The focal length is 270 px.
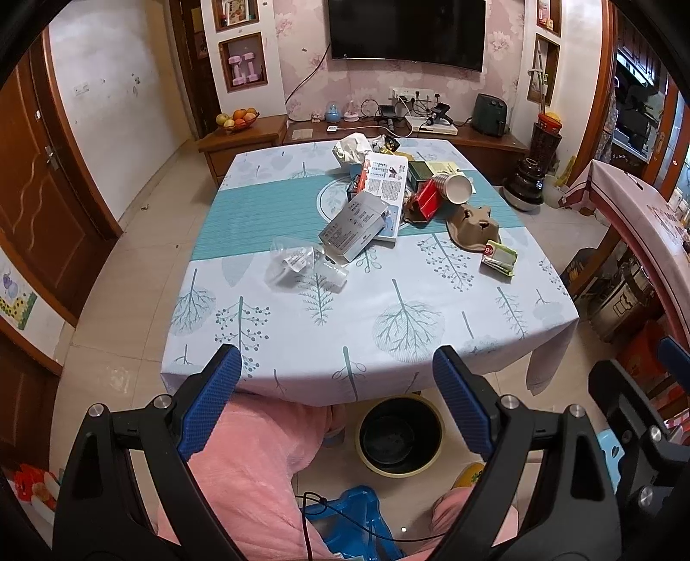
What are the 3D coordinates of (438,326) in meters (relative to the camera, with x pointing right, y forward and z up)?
(0.125, 0.318, -0.065)

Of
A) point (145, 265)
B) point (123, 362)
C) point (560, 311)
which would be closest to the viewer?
point (560, 311)

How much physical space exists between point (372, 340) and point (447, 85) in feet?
6.917

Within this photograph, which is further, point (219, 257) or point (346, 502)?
point (346, 502)

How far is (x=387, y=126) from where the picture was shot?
1.619 meters

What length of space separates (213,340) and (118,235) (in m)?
2.083

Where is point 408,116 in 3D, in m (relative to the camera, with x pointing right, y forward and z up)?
(0.493, 1.638, 1.147)

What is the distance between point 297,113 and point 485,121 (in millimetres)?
1425

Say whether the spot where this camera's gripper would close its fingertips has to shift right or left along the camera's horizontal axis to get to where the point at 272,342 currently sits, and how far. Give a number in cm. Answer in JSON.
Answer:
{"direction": "left", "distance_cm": 8.2}

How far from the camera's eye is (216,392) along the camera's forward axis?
82 millimetres

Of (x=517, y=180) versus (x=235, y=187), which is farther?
(x=517, y=180)

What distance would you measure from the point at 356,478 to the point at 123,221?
240.8cm

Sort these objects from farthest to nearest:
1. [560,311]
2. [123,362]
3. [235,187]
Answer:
1. [123,362]
2. [235,187]
3. [560,311]

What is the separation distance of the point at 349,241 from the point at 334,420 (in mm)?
457

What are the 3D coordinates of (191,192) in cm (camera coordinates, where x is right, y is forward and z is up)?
(-124.2, 190.9, 69.3)

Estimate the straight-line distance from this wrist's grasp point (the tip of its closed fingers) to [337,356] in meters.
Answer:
0.179

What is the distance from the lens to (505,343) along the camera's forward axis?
0.293m

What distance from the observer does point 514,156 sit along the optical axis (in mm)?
1538

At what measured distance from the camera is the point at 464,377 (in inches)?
3.20

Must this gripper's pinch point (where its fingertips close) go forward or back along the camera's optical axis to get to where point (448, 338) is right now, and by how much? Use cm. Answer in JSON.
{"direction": "forward", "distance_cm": 17.5}

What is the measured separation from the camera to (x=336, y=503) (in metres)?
0.599

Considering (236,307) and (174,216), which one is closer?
(236,307)

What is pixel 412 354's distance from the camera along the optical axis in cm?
29.6

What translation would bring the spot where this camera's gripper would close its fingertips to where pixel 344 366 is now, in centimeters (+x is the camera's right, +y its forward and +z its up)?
(0.6, 16.1, -6.8)

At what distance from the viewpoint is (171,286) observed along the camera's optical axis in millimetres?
1254

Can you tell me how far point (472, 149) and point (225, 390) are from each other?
76.64 inches

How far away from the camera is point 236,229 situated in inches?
18.41
